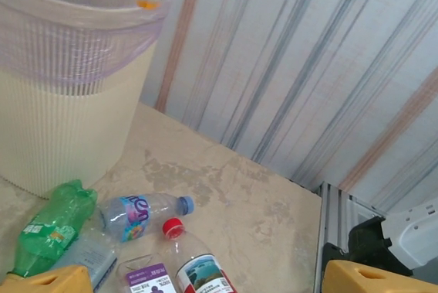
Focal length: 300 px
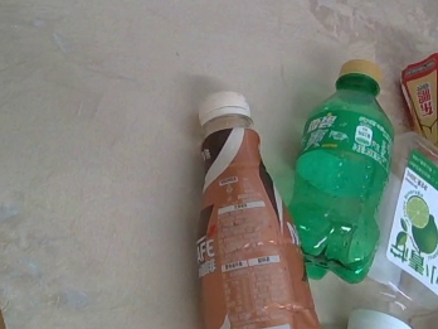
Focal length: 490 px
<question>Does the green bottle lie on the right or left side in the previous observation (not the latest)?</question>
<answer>left</answer>
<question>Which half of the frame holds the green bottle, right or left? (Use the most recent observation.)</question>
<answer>right</answer>
